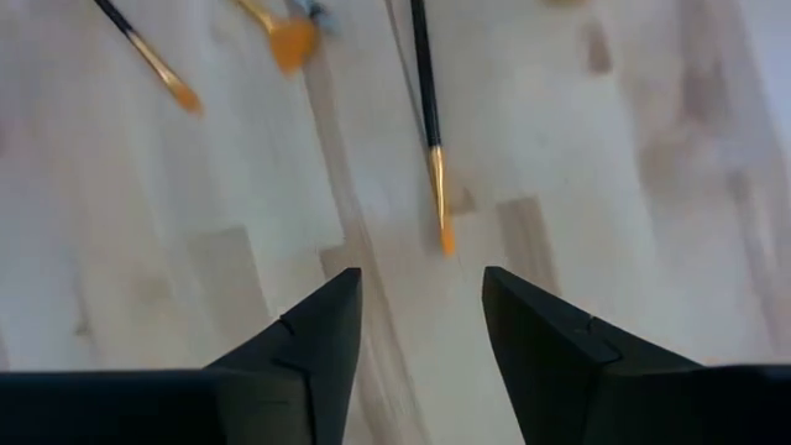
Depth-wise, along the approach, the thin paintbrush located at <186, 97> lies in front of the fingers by 9.7 cm.
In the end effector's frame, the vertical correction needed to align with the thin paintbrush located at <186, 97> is 4.4 cm up.
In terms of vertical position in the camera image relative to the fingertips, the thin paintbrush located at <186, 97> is further up.
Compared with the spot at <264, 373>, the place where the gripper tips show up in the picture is higher.
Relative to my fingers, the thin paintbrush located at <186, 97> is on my left.
